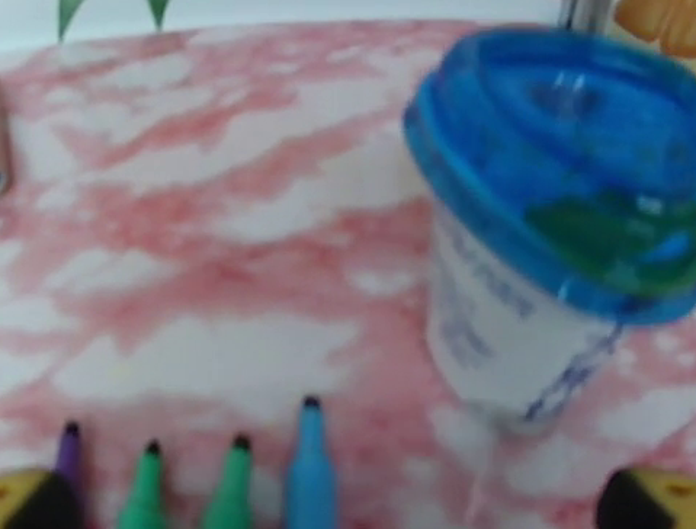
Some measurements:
Q1. Find the depth of pixel (x=407, y=323).
A1. 0.231 m

Q2. If I'm looking through this camera, how far away is pixel (x=173, y=507)?
A2. 0.173 m

Q3. Give an estimate of the distance between pixel (x=173, y=507) and pixel (x=132, y=121).
A3. 0.214 m

Q4. distance camera pixel (x=132, y=121)
A4. 0.308 m

